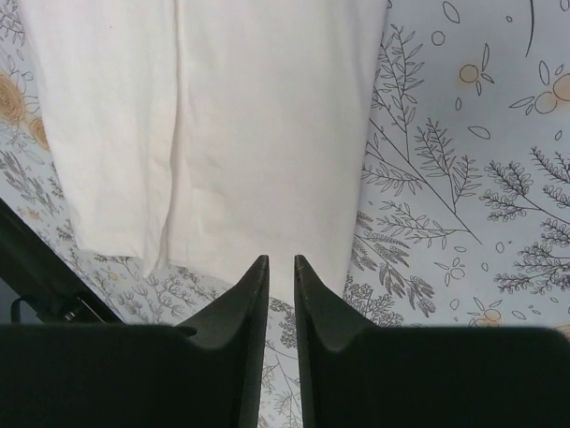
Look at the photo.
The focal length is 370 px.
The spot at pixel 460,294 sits 23 centimeters from the camera.
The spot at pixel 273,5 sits 19 centimeters from the camera.
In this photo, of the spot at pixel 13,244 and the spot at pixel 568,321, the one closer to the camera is the spot at pixel 568,321.
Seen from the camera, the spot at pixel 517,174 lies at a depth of 19 centimeters.
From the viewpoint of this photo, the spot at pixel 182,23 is 21 centimeters away.
